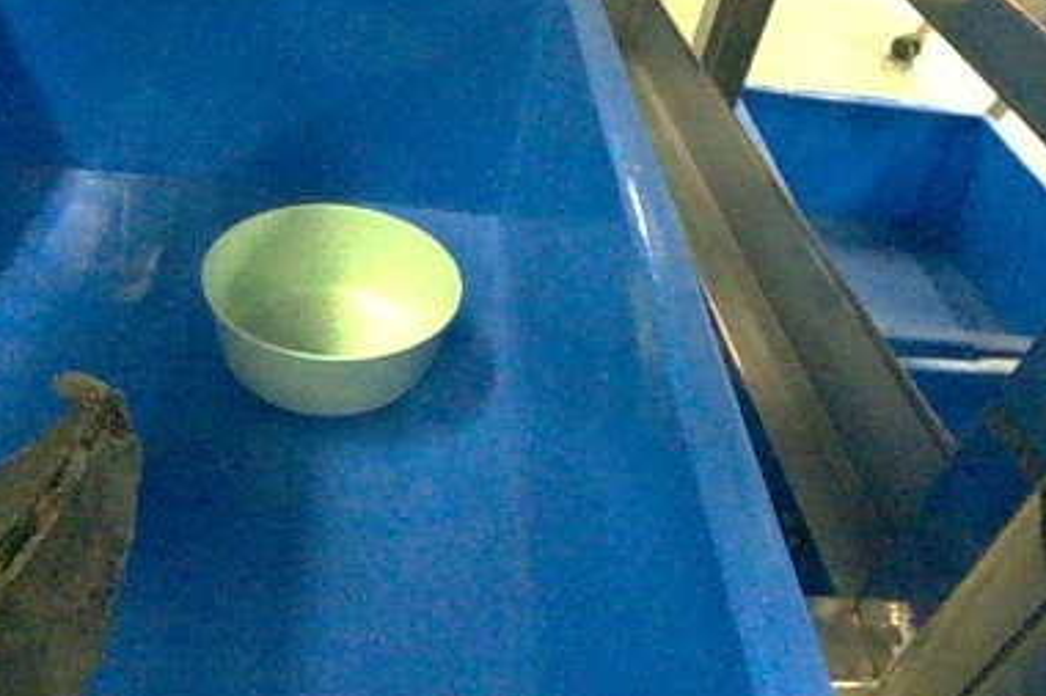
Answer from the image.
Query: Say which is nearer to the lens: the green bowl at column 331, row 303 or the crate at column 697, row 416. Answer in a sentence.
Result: Comparing the green bowl at column 331, row 303 with the crate at column 697, row 416, the nearer to the camera is the crate.
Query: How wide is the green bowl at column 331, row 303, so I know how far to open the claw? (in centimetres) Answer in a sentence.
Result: Width-wise, the green bowl at column 331, row 303 comes in at 11.5 cm.
